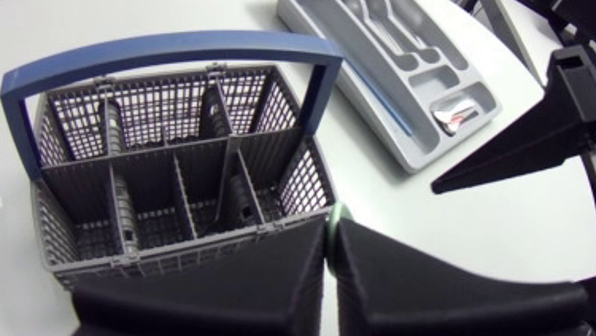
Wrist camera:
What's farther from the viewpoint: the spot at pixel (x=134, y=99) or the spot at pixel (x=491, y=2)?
The spot at pixel (x=491, y=2).
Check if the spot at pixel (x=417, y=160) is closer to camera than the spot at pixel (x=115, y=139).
No.
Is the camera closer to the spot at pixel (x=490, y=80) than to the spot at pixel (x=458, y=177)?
No.
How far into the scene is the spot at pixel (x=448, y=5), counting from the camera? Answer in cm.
78.1 centimetres.
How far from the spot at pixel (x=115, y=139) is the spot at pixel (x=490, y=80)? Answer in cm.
68.6 centimetres.
